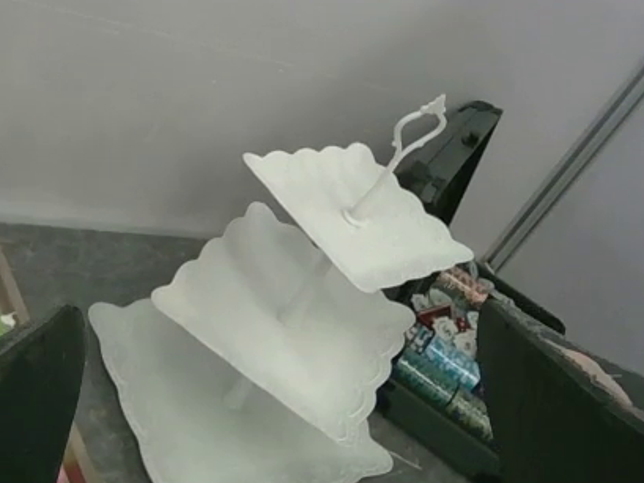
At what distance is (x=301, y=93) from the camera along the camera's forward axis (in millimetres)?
783

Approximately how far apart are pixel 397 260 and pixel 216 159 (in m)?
0.37

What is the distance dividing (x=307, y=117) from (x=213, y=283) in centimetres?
30.8

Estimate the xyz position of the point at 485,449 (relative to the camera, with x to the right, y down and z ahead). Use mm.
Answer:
(168, 214, 713)

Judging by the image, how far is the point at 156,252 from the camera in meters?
0.79

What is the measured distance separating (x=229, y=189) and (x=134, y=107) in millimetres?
173

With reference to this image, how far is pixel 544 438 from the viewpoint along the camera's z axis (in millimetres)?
113

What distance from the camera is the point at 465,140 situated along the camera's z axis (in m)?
0.75

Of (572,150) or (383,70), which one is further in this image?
(572,150)

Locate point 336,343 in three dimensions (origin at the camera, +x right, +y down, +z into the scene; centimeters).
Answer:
(1.2, 8.9, 59.8)

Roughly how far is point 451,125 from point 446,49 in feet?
0.31

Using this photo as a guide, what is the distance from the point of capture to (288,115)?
798mm

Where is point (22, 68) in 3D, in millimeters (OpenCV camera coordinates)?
(-287, -166, 635)

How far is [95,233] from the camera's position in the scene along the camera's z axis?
0.76 metres

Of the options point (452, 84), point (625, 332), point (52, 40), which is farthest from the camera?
point (625, 332)

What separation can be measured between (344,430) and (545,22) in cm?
58.4

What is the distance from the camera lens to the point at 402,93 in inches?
33.06

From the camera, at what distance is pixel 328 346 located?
59.2 cm

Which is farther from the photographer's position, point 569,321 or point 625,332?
point 569,321

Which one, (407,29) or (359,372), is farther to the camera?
(407,29)

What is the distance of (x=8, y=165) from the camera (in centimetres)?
70.0

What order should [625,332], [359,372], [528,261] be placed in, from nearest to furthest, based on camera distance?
[359,372], [625,332], [528,261]

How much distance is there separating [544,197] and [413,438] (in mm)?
497
